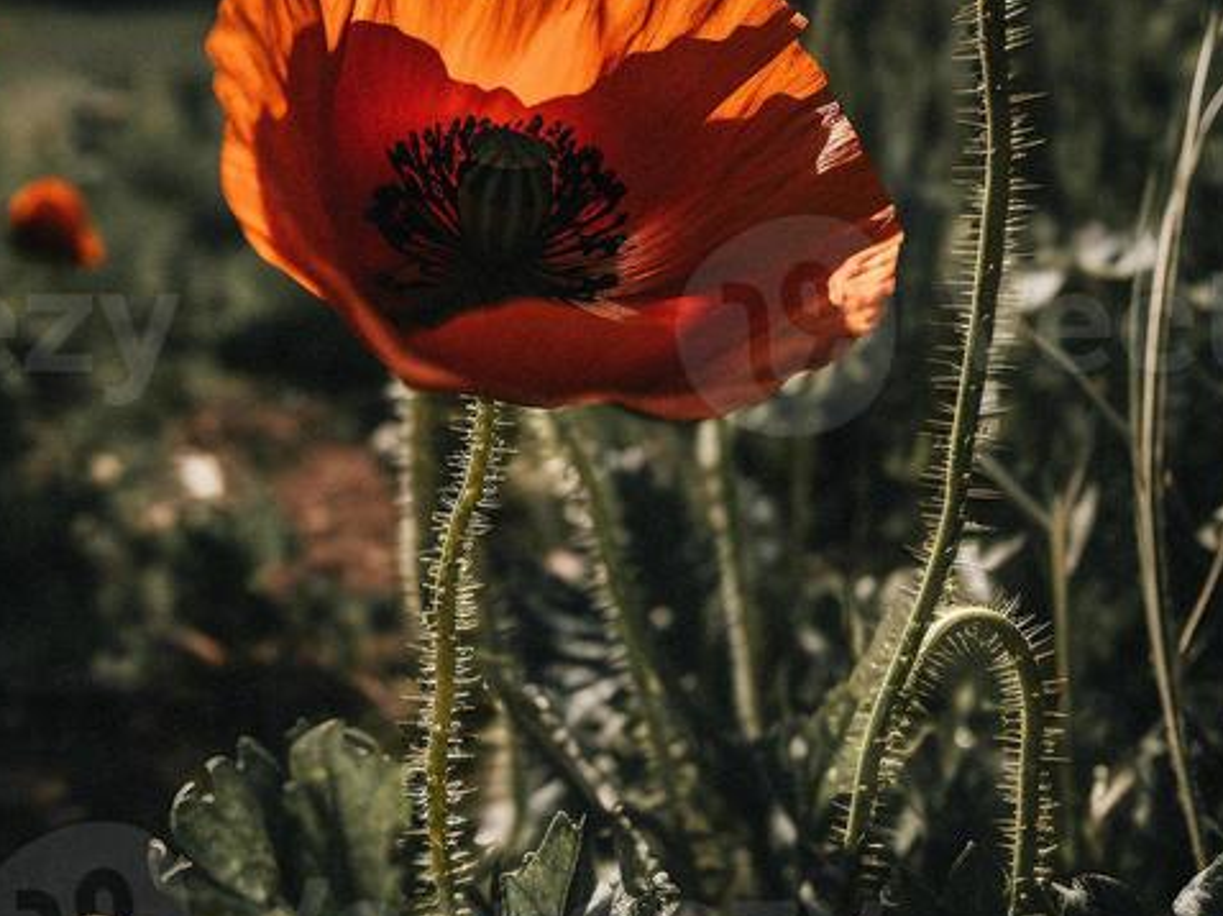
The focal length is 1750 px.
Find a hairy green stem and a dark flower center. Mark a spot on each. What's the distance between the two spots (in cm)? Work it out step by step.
Hairy green stem: at (960, 428), depth ≈ 16.2 cm
Dark flower center: at (500, 216), depth ≈ 18.5 cm
Gap in the image plane ≈ 4.9 cm
Depth gap = 18.5 - 16.2 = 2.3 cm
Straight-line distance = sqrt(gap in the image plane^2 + depth gap^2) = sqrt(4.9^2 + 2.3^2) = 5.4 cm
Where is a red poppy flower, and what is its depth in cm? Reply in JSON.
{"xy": [546, 147], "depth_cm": 18.9}
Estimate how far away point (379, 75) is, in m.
0.196
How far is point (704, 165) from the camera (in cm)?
19.2
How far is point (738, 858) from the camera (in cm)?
24.6
